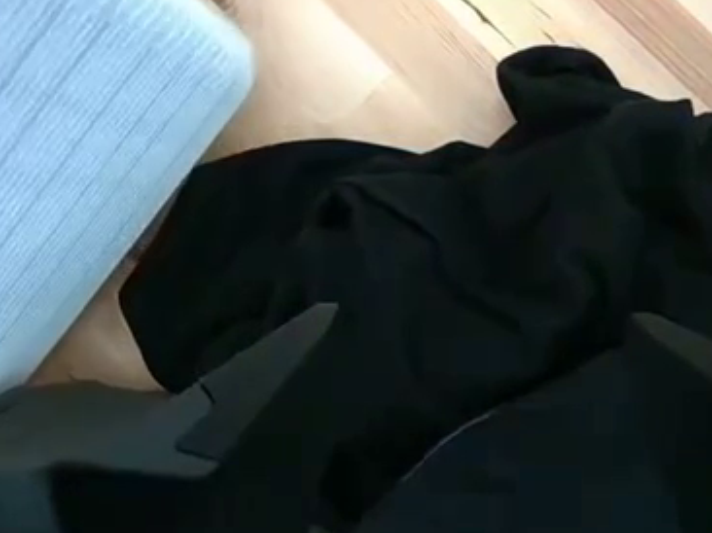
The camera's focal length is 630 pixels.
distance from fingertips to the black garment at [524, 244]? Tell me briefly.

Estimated at 129 millimetres.

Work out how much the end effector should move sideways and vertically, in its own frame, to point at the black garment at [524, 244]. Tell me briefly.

You'd move 25 millimetres to the right and 33 millimetres down.

